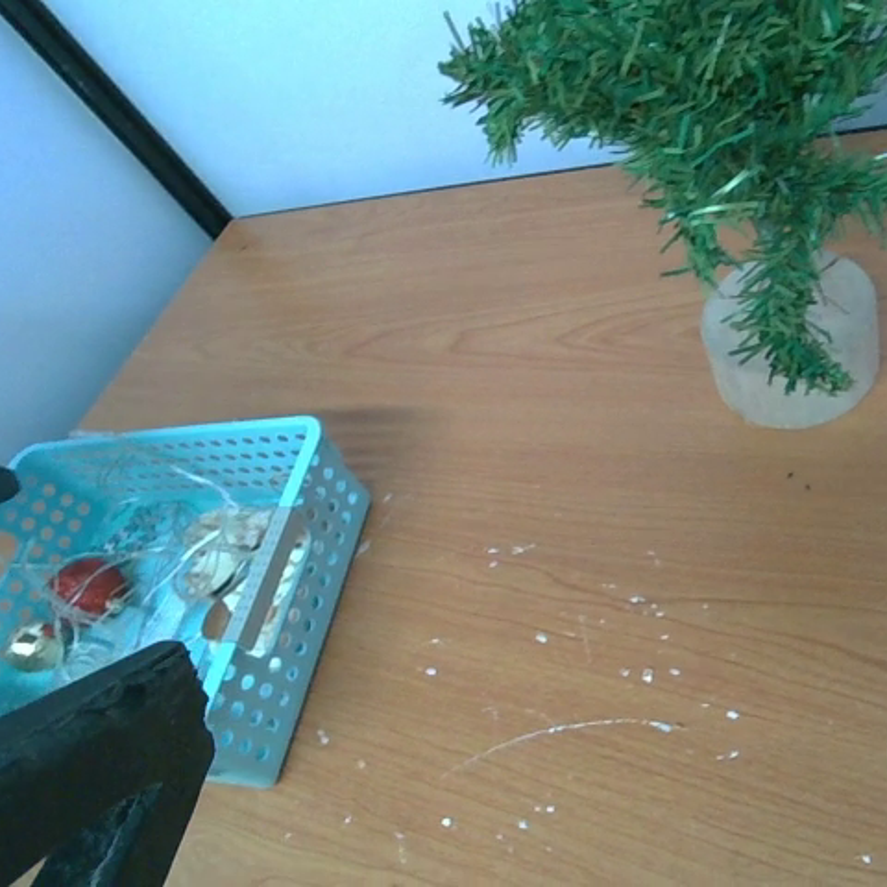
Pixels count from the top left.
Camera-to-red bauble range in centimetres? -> About 50.6 centimeters.
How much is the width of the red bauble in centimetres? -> About 4.9 centimeters.
